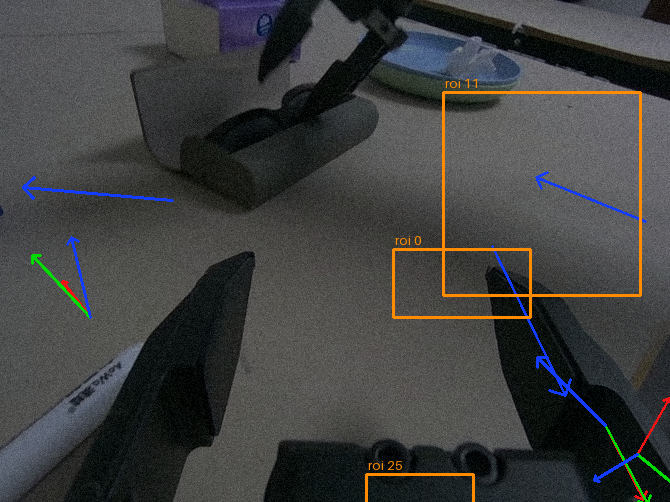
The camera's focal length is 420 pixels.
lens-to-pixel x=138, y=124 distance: 304 millimetres
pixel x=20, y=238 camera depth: 198 millimetres
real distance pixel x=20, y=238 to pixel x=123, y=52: 316 millimetres
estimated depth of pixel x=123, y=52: 430 millimetres
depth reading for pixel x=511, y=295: 111 millimetres
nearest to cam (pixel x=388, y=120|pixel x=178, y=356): Pixel x=178, y=356
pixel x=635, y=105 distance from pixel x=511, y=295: 579 millimetres
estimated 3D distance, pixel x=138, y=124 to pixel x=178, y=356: 277 millimetres
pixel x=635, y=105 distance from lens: 531 millimetres
